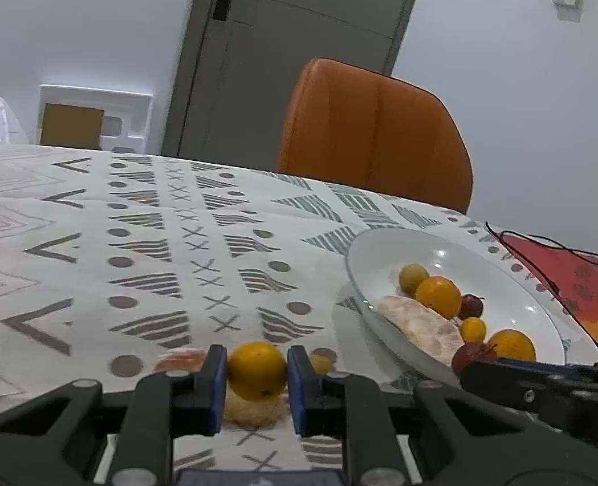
If I'm looking through this camera, how far away is the surface at <262, 328> (inches)? Round it. Number only.
=> 10
Say whether the surface at <149, 7> sits closer to the lens than the surface at <23, 275> does. Write 1 for yes and 0 for no.
=> 0
Need depth of the surface at <89, 125> from the camera. (in inches) Round it. Number only.
=> 57
whether the surface at <255, 73> is farther from the viewer than the surface at <329, 195>
Write 1 for yes and 0 for no.
=> 1
